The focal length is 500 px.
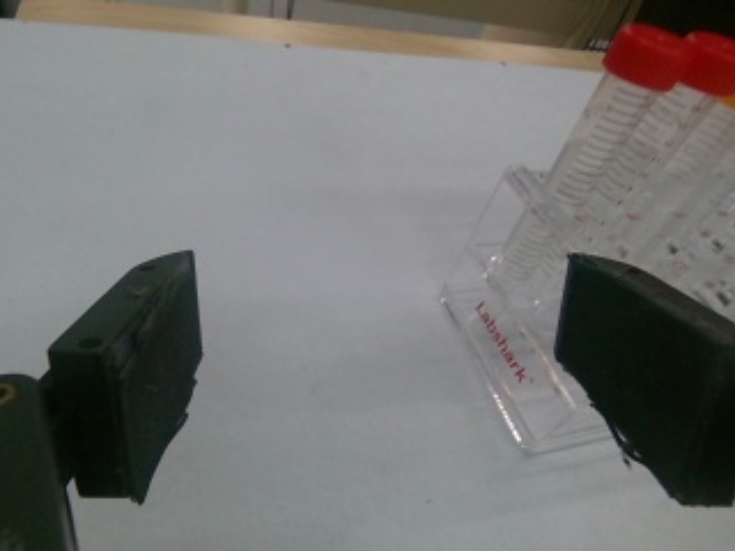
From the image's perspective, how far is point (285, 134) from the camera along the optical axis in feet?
0.983

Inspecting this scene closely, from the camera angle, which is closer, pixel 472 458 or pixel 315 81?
pixel 472 458

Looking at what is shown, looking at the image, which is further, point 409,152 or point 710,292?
point 409,152

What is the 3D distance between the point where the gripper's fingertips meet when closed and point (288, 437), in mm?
86

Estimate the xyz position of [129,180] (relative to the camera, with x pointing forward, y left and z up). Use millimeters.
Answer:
(238, 118, 47)

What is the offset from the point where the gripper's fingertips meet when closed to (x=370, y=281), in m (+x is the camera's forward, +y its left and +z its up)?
(0.122, 0.000, -0.001)

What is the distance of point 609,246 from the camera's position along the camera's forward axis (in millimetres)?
177

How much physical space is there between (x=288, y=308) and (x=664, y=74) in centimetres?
15.1

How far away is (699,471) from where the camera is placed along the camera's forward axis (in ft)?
0.246

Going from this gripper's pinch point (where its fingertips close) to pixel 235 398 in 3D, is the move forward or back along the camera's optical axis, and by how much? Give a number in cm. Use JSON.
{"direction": "forward", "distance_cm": 6.5}

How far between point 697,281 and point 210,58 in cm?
31.5

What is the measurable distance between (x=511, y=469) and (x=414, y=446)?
1.45 inches

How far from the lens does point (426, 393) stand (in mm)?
200

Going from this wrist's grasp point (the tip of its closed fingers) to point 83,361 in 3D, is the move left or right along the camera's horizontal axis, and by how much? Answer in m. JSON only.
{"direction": "left", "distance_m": 0.037}

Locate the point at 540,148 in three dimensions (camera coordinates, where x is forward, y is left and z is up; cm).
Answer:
(36.7, -12.3, 9.1)

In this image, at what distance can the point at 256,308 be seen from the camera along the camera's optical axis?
0.206 metres

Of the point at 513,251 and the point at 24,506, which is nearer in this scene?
the point at 24,506

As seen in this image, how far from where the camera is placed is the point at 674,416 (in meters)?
0.078

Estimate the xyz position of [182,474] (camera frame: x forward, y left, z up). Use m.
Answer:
(0.154, 0.059, -0.063)

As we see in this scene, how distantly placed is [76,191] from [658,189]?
0.247 meters

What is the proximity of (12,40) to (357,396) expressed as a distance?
1.033 feet

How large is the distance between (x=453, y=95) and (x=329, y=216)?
0.194 meters

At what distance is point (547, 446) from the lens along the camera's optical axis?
0.647 feet

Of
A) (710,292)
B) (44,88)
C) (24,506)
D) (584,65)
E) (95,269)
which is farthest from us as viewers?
(584,65)

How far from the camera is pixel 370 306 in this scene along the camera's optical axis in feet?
0.732

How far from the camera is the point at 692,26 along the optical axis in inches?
51.74

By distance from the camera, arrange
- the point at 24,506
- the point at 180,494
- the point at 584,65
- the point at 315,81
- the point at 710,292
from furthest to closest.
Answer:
the point at 584,65
the point at 315,81
the point at 710,292
the point at 180,494
the point at 24,506
